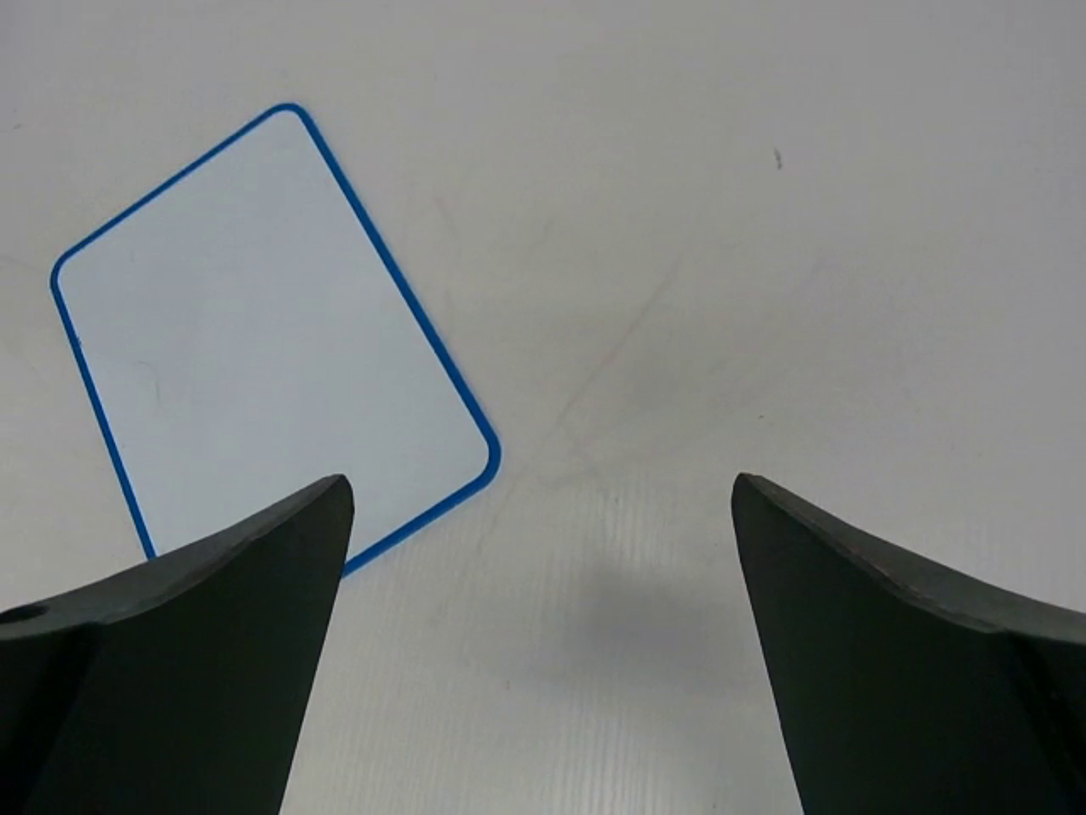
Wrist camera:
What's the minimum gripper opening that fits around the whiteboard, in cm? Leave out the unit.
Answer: 21.2
